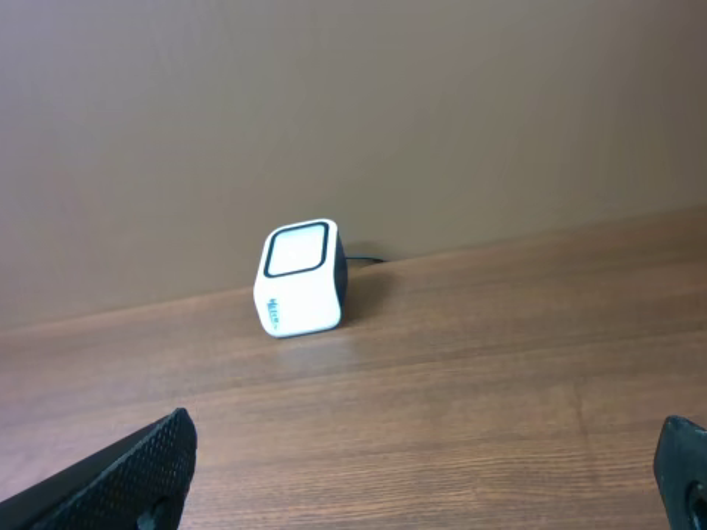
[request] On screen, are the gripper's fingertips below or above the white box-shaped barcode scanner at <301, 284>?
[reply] below
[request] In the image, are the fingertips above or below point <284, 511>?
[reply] above
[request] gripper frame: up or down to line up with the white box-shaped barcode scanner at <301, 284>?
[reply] down
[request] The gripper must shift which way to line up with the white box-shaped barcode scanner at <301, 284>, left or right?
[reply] left
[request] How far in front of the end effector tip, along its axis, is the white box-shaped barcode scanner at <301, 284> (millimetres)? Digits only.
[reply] 376
